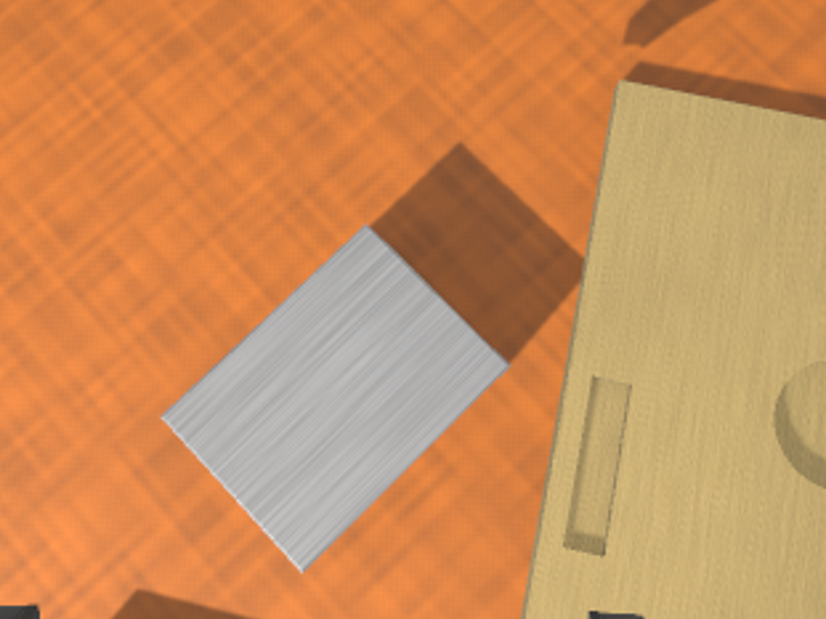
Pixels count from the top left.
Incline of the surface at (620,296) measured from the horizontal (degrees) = 0
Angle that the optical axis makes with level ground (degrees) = 79
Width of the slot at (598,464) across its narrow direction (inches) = 0.5
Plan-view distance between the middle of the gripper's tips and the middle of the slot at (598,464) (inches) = 3.0
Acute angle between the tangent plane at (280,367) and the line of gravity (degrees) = 90
